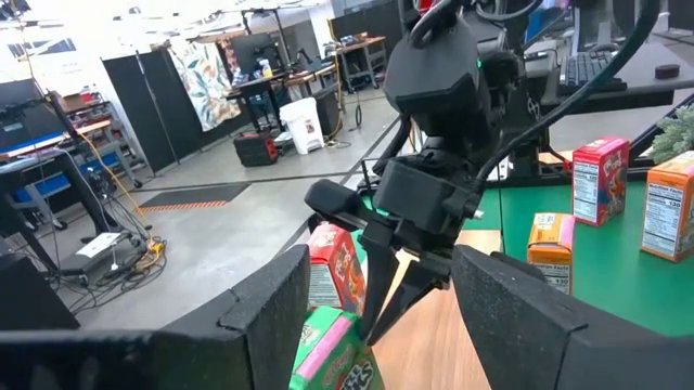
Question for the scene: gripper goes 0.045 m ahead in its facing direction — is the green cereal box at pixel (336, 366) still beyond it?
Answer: yes
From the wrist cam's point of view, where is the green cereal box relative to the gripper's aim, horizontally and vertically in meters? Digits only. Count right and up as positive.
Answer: -0.020, -0.142
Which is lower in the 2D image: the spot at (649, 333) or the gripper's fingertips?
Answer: the spot at (649, 333)
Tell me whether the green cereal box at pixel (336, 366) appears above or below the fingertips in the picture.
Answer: below
